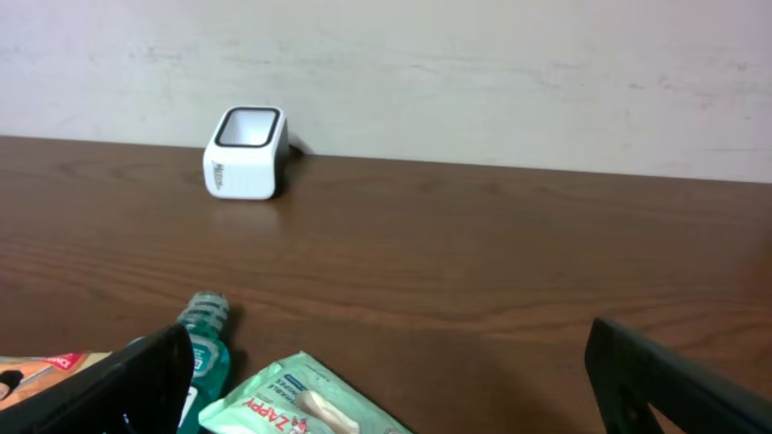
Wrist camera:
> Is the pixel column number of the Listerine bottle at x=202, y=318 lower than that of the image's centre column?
yes
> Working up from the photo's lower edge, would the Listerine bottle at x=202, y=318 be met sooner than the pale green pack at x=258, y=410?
no
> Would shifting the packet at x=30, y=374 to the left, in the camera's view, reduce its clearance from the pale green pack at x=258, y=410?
no
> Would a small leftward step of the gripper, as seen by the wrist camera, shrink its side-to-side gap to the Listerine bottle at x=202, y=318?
yes
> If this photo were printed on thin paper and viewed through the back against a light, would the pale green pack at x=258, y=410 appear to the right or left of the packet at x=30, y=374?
left
